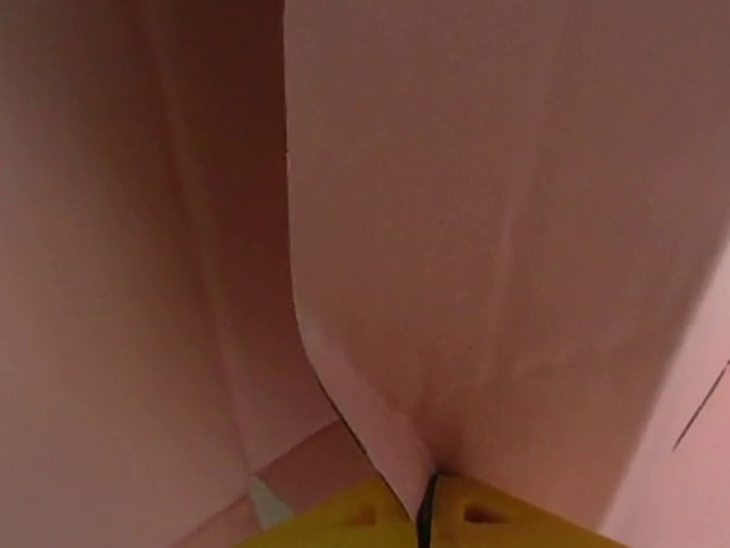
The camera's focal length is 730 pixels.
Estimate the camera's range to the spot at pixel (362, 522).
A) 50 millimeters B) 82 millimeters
B
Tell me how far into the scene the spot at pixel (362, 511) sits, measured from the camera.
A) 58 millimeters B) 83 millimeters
B
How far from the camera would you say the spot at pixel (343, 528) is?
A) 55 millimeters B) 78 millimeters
B
